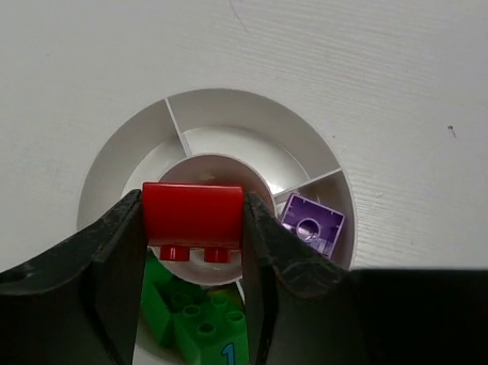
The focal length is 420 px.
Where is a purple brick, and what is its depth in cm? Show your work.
Pixel: (316, 224)
Edges: (283, 212), (338, 236)
Apparent size = sqrt((338 - 283)**2 + (236 - 212)**2) = 60 px
True size ~ 3.1 cm
Depth = focal length * true size / apparent size = 420 * 3.1 / 60 = 21.7 cm
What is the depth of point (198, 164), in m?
0.202
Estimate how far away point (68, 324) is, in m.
0.065
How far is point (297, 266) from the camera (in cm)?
8.2
